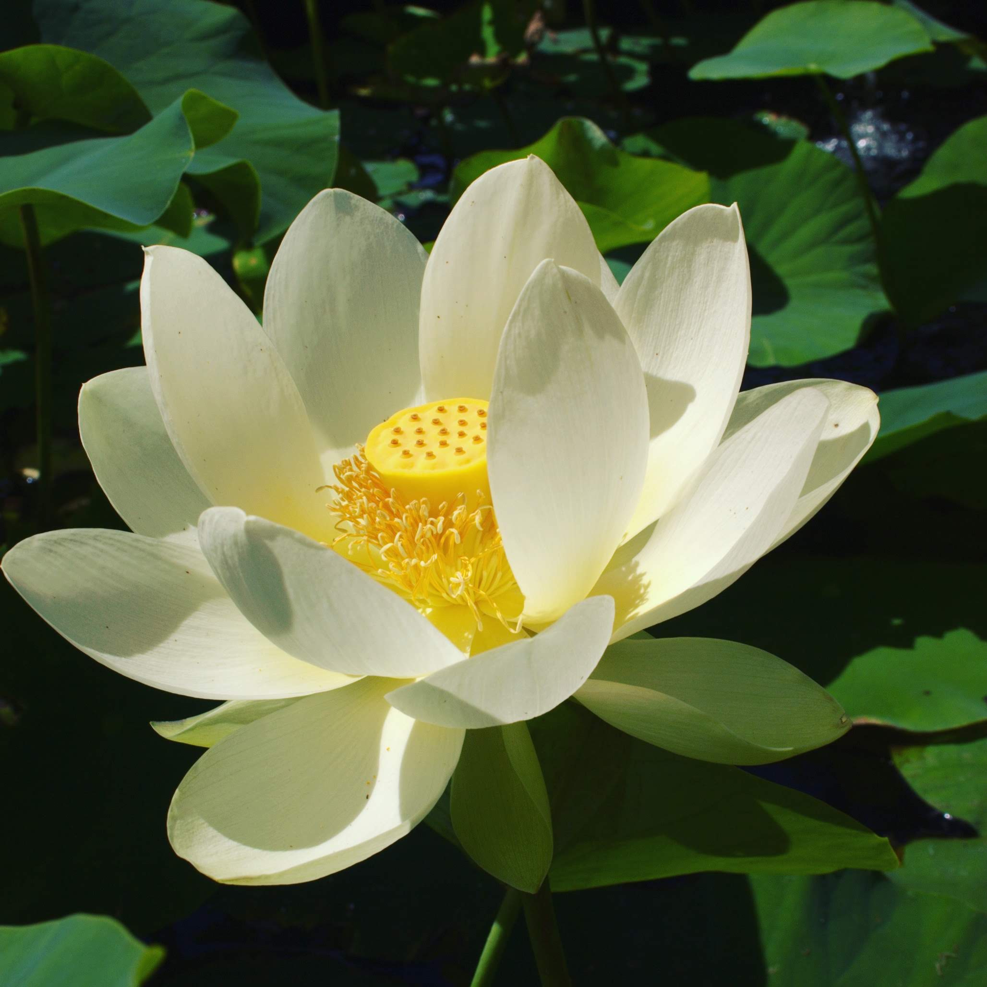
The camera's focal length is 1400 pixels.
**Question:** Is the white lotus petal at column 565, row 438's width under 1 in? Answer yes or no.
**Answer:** no

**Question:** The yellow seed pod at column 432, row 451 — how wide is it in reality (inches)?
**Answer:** 1.3 in, roughly.

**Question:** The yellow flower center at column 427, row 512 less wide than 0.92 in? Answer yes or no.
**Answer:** no

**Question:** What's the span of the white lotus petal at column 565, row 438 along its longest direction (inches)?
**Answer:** 3.3 in, roughly.

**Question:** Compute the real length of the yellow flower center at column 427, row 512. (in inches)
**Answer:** My estimate is 2.5 in.

